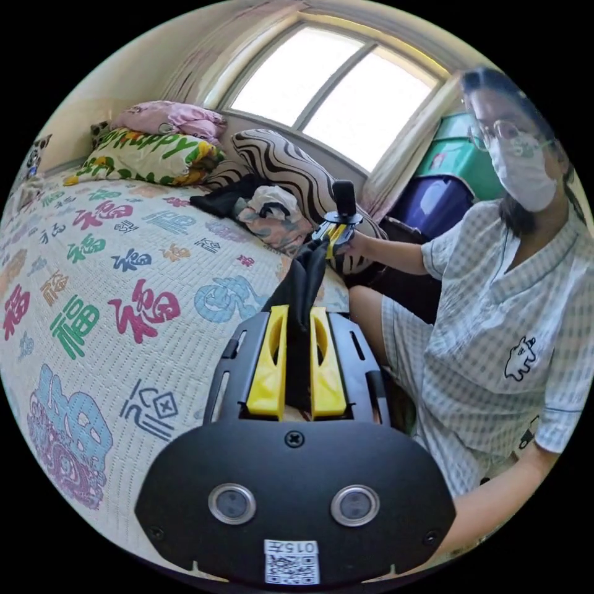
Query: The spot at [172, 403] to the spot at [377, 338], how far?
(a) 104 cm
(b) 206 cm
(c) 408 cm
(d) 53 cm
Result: (d)
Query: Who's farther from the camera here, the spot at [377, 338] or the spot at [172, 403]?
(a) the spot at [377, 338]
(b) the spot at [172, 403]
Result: (a)
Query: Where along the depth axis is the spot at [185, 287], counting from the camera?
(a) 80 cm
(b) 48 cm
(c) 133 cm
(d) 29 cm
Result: (d)
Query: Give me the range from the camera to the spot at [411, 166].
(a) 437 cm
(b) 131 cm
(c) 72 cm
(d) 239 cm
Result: (c)
